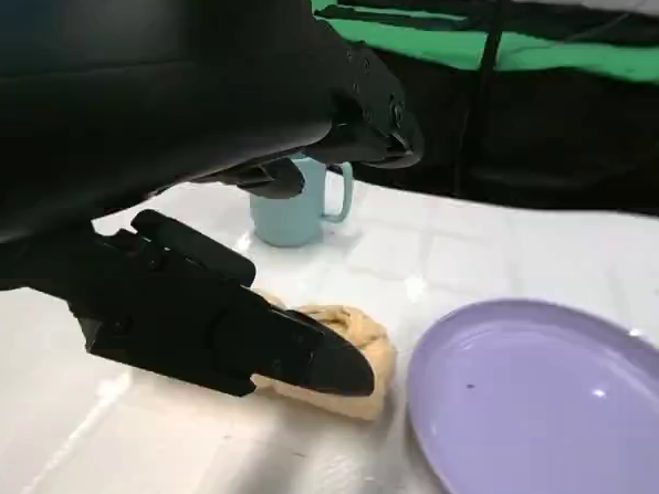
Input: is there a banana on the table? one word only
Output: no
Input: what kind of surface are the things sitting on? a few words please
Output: a shiny white tabletop
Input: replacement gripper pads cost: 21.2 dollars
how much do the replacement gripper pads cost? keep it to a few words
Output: 21.2 dollars
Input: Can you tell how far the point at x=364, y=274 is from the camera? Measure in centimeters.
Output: 42.1
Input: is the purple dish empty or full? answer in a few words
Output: it looks empty
